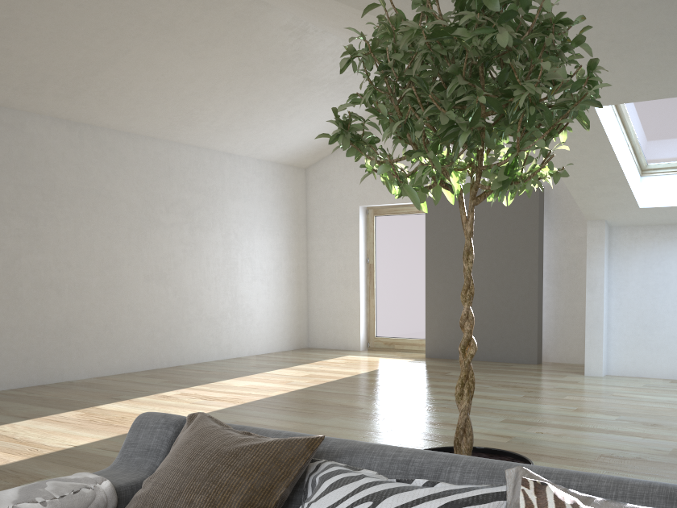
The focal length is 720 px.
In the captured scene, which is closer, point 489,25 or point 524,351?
point 489,25

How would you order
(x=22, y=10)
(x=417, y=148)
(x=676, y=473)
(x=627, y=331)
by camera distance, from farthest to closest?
(x=627, y=331) > (x=22, y=10) > (x=676, y=473) > (x=417, y=148)

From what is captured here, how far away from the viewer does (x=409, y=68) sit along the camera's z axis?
2.00 m

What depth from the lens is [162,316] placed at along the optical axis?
29.3 feet

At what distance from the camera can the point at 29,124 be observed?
771cm

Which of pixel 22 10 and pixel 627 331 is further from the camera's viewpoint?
pixel 627 331

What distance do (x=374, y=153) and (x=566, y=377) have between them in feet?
20.2

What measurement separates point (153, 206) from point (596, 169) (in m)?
5.15

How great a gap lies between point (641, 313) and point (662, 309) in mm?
224

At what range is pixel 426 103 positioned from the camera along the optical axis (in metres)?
2.08

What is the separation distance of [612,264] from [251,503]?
6882mm

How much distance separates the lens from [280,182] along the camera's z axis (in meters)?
10.8

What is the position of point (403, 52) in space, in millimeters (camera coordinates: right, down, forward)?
(177, -536, 1980)

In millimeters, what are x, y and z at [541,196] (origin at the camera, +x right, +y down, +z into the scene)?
(2525, -722, 8853)

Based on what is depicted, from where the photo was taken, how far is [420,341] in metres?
10.3

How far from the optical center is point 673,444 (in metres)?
4.43

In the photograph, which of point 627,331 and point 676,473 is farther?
point 627,331

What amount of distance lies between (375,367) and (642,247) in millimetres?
3404

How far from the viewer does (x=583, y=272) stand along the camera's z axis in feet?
28.7

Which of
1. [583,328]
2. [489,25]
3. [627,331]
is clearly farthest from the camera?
[583,328]

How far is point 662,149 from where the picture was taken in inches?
269

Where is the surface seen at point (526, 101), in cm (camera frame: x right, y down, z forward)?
(50, -40, 191)

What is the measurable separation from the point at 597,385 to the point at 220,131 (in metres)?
5.49
